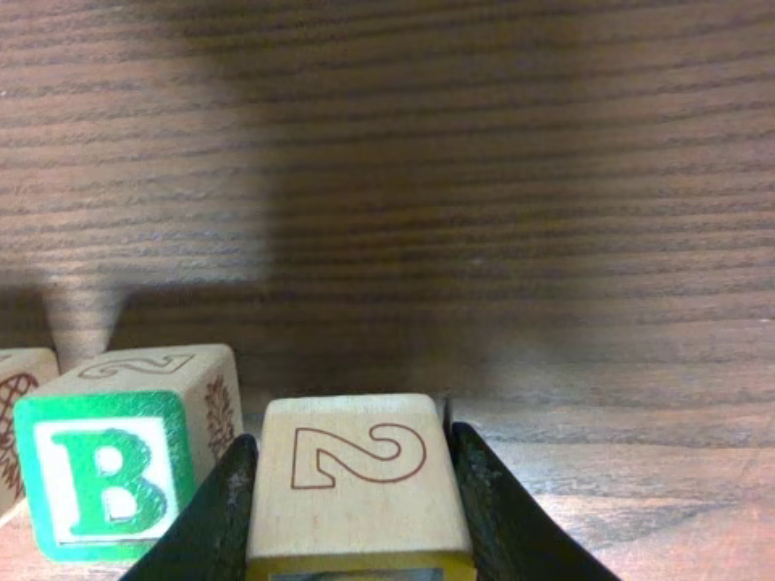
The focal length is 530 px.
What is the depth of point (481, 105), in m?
0.10
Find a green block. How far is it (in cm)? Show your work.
Pixel: (100, 443)
Edge pixels: (24, 481), (192, 472)
Span in pixels = √((192 − 24)² + (481 − 472)²) = 168 px
Actual span ≈ 2.9 cm
Depth = focal length × actual span ÷ span in pixels = 530 × 2.9 ÷ 168 = 9.1 cm
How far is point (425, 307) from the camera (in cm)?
11.0
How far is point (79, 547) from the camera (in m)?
0.09
